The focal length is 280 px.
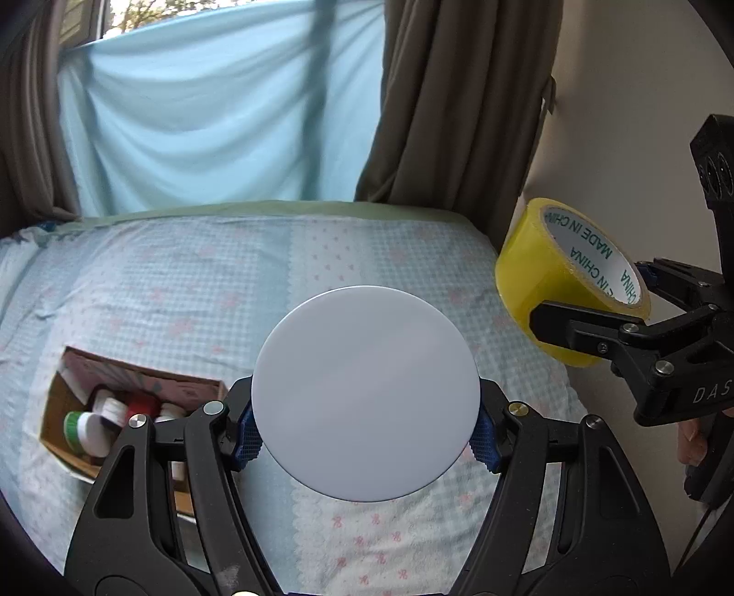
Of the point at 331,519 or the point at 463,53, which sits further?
the point at 463,53

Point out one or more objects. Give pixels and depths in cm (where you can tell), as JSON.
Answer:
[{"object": "bed", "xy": [184, 294], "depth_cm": 46.2}, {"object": "beige wall", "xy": [633, 115]}, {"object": "open cardboard box", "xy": [55, 413]}, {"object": "round white-lidded cream jar", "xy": [366, 390], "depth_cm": 7.0}]

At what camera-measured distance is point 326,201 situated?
0.74m

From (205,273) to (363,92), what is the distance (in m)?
0.69

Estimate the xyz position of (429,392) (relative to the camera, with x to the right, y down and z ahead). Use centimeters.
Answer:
(1.6, 3.0, 7.0)

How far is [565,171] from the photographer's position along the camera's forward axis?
571mm

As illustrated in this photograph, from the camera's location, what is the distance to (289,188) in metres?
0.93

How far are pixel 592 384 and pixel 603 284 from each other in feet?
1.78

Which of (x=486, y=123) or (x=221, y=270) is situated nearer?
(x=221, y=270)

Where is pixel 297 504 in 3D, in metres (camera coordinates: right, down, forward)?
(-0.088, 0.279, 0.262)

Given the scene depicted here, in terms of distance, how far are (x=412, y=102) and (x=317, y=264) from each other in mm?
451

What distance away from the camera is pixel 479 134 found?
2.222ft

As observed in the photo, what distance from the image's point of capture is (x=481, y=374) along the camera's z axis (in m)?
0.42

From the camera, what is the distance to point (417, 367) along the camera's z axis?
0.07 m

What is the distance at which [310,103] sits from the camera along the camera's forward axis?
73.4 cm

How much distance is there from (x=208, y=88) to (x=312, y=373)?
96.2 centimetres

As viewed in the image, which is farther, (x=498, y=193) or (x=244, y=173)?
(x=244, y=173)

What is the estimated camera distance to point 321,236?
0.63 metres
